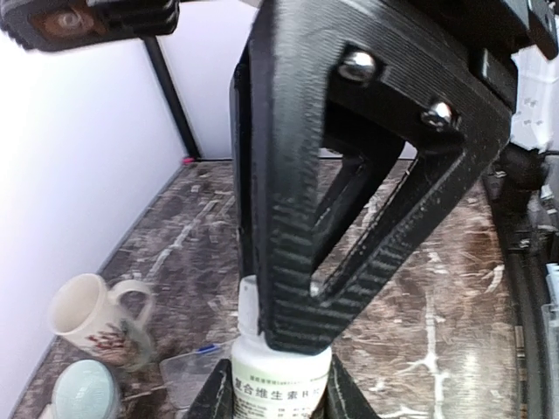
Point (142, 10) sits 61 mm from the camera.
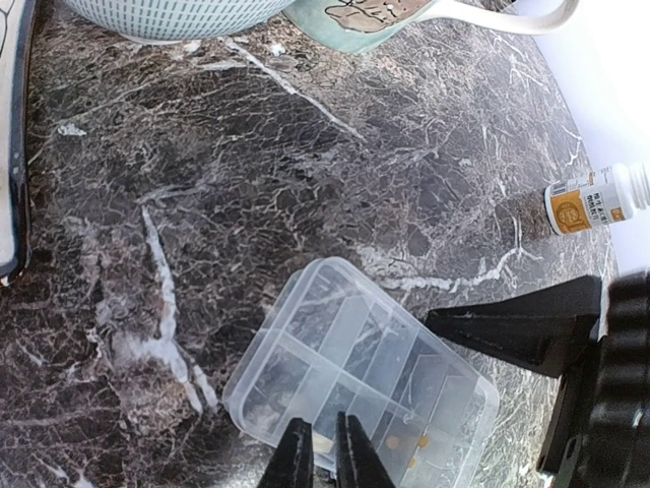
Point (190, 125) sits 120 mm from the camera.
